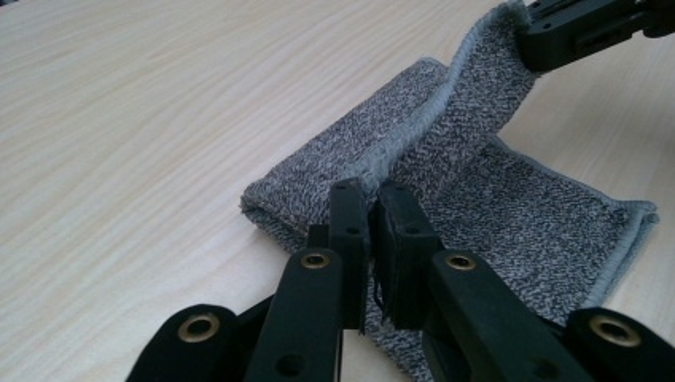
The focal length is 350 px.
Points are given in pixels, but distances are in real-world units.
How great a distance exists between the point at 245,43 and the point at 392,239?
0.253 metres

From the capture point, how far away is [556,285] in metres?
0.153

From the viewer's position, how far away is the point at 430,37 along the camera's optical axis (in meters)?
0.287

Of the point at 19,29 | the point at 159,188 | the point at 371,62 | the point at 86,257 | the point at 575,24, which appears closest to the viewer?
the point at 575,24

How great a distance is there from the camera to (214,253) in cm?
17.1

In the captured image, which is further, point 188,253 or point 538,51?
point 188,253

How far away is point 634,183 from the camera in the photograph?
7.81 inches

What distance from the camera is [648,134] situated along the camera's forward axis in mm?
222

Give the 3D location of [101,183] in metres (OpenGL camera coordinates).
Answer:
(-0.134, 0.004, -0.196)

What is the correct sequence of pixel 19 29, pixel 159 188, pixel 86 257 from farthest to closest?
pixel 19 29
pixel 159 188
pixel 86 257

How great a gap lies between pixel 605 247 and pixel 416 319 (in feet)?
0.487

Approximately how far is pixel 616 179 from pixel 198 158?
0.248m

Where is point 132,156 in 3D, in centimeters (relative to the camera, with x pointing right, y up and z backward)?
(-12.3, 2.0, -20.7)

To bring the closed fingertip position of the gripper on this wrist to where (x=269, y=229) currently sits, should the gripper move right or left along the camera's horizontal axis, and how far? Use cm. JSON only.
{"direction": "left", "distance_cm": 4.2}

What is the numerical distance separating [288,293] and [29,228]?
19.2 cm

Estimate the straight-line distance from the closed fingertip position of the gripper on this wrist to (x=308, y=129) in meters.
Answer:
0.122

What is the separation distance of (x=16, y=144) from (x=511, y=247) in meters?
0.293

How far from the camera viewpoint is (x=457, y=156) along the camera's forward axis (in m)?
0.119

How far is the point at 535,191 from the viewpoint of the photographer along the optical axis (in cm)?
18.9

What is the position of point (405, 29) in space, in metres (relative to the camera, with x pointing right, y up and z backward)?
(0.059, 0.137, -0.293)

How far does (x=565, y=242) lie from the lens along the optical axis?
17.0 centimetres

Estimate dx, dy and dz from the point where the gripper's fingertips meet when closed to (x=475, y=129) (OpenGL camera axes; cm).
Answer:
(4.0, 2.9, -1.3)

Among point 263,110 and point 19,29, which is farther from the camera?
point 19,29

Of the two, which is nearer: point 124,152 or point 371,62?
point 124,152

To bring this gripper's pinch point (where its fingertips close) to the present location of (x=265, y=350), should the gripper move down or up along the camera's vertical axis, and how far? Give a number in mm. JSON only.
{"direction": "down", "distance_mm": 17}

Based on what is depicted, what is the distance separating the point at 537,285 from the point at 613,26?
111mm

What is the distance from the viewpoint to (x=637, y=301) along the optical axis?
158 millimetres
